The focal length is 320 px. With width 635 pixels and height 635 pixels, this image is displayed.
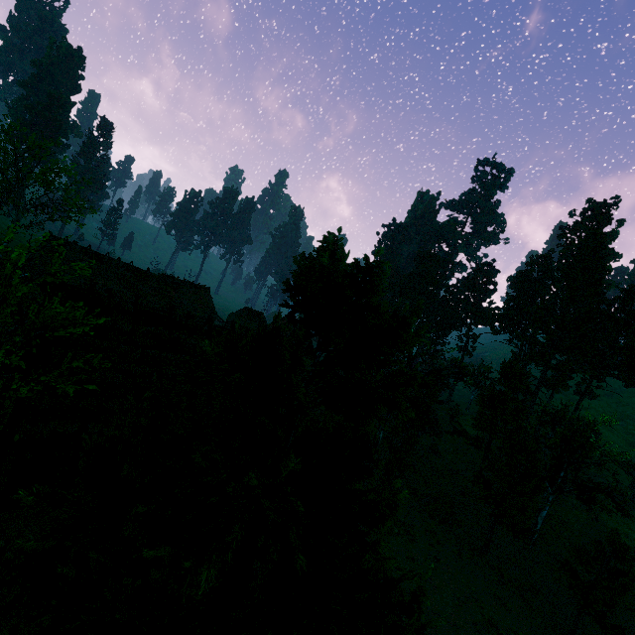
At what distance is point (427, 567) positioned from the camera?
18.3 metres

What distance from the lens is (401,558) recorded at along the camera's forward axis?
59.9 feet

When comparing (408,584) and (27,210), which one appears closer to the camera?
(408,584)

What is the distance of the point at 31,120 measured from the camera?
6900 centimetres

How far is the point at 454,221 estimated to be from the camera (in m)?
79.7

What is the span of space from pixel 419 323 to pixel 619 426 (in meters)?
39.1

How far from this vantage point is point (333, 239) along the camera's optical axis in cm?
492

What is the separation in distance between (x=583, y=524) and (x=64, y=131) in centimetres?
10917

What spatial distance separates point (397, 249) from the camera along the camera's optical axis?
7775cm

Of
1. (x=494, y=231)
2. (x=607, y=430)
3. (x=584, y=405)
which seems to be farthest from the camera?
(x=494, y=231)

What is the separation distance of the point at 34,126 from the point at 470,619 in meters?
105

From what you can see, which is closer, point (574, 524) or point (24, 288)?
point (24, 288)

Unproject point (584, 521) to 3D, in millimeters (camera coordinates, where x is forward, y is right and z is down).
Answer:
(27672, 23305, 17771)

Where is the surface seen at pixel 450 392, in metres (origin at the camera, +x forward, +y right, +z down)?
(63.28, 26.60, 14.93)

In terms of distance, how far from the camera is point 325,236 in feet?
16.2

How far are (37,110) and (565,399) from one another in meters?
129

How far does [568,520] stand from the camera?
2777 cm

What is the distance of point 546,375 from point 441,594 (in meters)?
45.6

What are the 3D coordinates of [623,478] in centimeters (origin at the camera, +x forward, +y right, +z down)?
(3956, 3814, 2009)

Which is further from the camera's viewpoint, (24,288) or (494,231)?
(494,231)

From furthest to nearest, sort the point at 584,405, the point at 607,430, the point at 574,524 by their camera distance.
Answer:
the point at 584,405 > the point at 607,430 > the point at 574,524

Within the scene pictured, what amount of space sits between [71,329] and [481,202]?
89651mm

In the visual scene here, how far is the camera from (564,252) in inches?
2195
